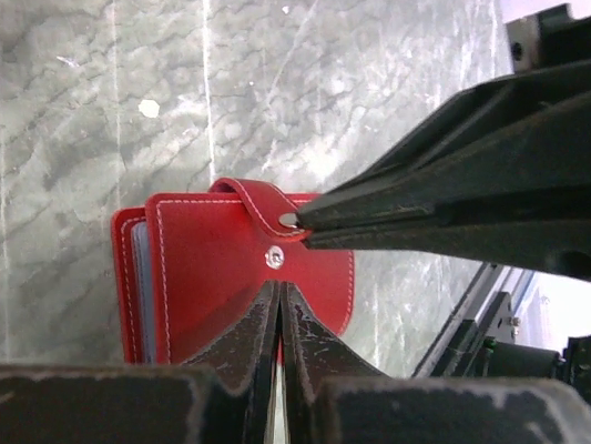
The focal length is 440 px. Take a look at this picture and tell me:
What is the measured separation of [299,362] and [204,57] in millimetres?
140

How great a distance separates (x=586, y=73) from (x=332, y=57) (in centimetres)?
15.3

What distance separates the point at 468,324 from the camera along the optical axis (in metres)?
0.404

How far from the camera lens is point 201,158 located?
0.572 ft

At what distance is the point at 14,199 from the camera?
4.86 inches

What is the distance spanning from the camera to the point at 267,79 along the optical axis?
8.05 inches

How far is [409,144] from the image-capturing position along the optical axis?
15.3cm

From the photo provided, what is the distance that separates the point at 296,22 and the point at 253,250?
0.131 metres

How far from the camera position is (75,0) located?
138 millimetres

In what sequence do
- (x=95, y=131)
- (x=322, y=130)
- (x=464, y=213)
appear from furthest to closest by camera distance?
(x=322, y=130) → (x=95, y=131) → (x=464, y=213)

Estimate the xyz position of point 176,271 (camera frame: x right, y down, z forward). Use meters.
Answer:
(-0.038, 0.016, 0.137)

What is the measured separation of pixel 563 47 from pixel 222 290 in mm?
134

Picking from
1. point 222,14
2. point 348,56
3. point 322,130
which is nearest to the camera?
point 222,14

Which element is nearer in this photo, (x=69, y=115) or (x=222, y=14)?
(x=69, y=115)

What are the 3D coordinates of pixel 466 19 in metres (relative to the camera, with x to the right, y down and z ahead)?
(0.157, -0.186, 0.406)

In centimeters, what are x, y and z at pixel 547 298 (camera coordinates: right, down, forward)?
(37.7, 11.4, 65.2)

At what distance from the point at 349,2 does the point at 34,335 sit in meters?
0.236

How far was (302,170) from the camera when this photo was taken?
222 mm

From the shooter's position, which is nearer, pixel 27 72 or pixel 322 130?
pixel 27 72

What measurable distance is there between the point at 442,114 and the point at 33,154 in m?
0.133

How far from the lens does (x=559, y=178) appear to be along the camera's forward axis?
3.90 inches

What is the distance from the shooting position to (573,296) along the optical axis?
62.9cm

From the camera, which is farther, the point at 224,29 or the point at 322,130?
the point at 322,130
